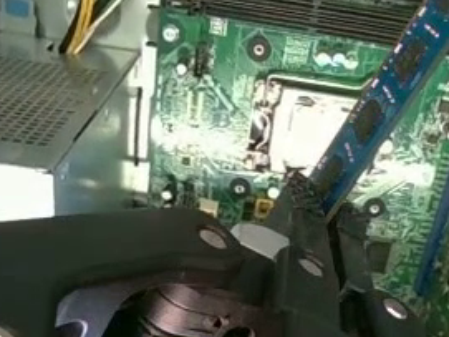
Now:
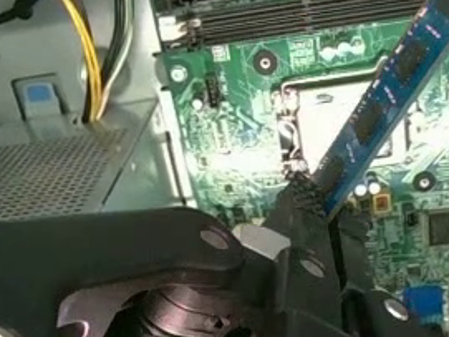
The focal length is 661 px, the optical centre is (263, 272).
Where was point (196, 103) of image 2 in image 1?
[180, 68]
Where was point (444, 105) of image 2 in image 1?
[414, 141]
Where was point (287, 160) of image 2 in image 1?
[252, 150]
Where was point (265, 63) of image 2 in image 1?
[259, 50]
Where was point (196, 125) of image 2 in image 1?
[172, 89]
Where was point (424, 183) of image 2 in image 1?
[374, 209]
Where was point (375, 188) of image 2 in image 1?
hidden
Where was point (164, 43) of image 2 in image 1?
out of view
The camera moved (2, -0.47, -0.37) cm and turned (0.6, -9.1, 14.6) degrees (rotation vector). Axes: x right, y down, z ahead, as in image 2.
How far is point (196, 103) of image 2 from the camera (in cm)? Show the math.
Match in image 1: (180, 68)
Lens distortion: small
With the camera's turn undone = (180, 68) rotated by (-0.6, 9.1, -14.6) degrees = (237, 92)
Parallax in x = 237 - 196 = 41 px
Pixels from centre = 237 - 263 = -26 px
Depth = (focal length · move right - pixels from centre · move ahead) / parallax = (661 · 2 - (-26) · (-0.37)) / 41 = (1322 - 9.62) / 41 = 1312.38 / 41 = 32.0 cm
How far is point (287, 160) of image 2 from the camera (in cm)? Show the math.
Match in image 1: (252, 150)
Lens distortion: small
With the camera's turn undone = (252, 150) rotated by (-0.6, 9.1, -14.6) degrees = (327, 150)
Parallax in x = 327 - 287 = 40 px
Pixels from centre = 327 - 263 = 64 px
Depth = (focal length · move right - pixels from centre · move ahead) / parallax = (661 · 2 - 64 · (-0.37)) / 40 = (1322 - (-23.68)) / 40 = 1345.68 / 40 = 33.6 cm
